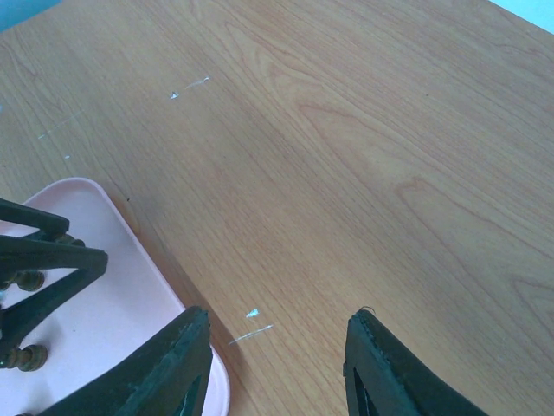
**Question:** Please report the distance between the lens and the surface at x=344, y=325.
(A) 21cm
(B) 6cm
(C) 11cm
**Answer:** (A) 21cm

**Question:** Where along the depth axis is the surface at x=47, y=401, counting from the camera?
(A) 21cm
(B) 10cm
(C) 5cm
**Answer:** (A) 21cm

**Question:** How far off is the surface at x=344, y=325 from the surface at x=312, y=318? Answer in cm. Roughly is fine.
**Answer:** 2cm

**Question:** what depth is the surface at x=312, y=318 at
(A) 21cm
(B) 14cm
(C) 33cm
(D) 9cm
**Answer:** (A) 21cm

